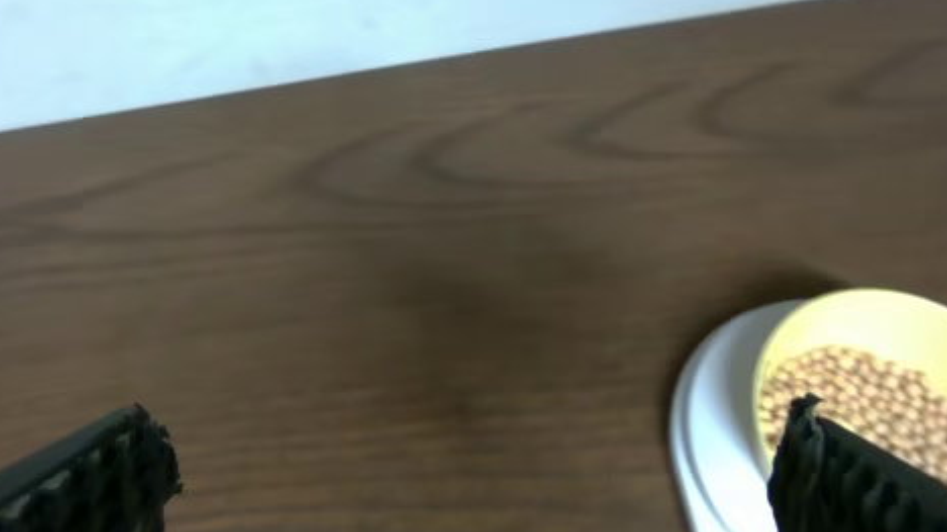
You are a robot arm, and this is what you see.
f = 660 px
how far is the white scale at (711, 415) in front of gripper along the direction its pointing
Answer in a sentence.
The remaining forward travel before the fingers are even with the white scale at (711, 415) is 0.170 meters.

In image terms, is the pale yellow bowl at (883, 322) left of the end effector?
nope

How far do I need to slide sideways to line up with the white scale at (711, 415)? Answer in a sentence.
Compared with the fingertips, the white scale at (711, 415) sits off to the side by 0.112 meters right.

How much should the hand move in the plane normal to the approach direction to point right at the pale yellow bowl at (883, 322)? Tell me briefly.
Shift 0.186 meters right and 0.100 meters down.

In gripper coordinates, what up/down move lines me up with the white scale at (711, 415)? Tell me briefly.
The gripper should go 0.148 meters down.

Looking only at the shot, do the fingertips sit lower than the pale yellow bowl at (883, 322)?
Yep.

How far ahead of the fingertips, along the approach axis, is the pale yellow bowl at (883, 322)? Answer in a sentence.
Measured along the approach axis, the fingertips are short of the pale yellow bowl at (883, 322) by 0.178 meters.

